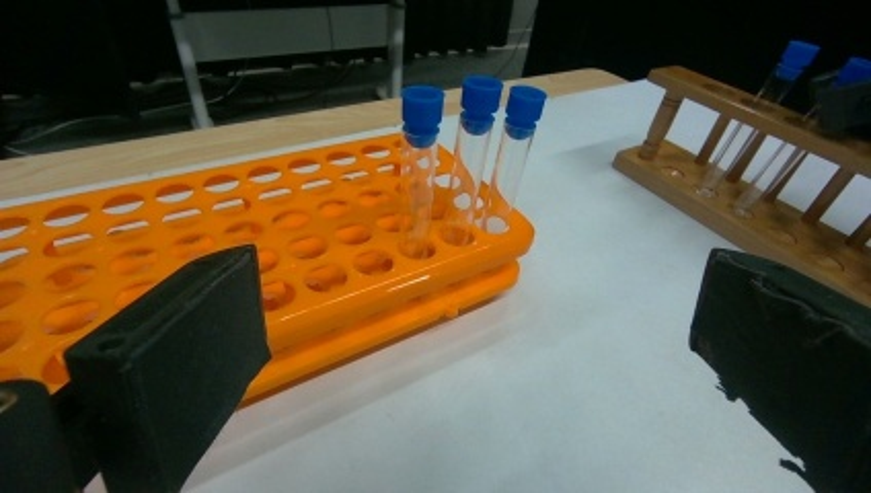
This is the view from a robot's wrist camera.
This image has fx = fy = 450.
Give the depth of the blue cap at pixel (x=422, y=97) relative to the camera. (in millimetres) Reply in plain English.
Measured from the camera, the blue cap at pixel (x=422, y=97) is 163 millimetres away.
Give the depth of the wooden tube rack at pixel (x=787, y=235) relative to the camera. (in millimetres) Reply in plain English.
Measured from the camera, the wooden tube rack at pixel (x=787, y=235) is 311 millimetres away.
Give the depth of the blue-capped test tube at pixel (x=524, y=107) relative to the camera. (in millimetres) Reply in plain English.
Measured from the camera, the blue-capped test tube at pixel (x=524, y=107) is 188 millimetres away.
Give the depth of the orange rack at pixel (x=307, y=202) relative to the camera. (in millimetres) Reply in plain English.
Measured from the camera, the orange rack at pixel (x=307, y=202) is 229 millimetres away.
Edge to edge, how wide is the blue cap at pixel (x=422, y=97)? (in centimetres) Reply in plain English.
The blue cap at pixel (x=422, y=97) is roughly 1.4 centimetres across.
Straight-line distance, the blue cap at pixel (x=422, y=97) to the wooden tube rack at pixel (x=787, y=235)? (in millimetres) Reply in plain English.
From the blue cap at pixel (x=422, y=97) to the wooden tube rack at pixel (x=787, y=235) it is 296 millimetres.
